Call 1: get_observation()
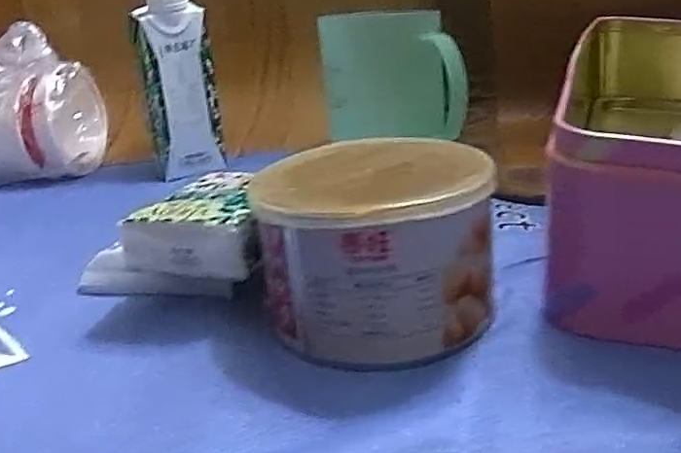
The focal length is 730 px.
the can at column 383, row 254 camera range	211 mm
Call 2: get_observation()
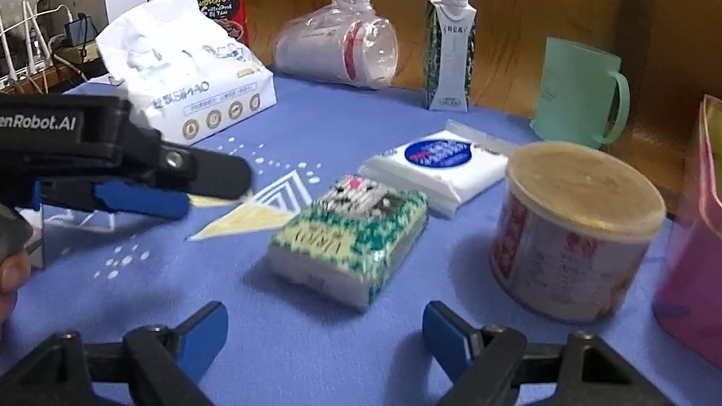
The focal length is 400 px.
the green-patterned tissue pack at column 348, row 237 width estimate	54 mm
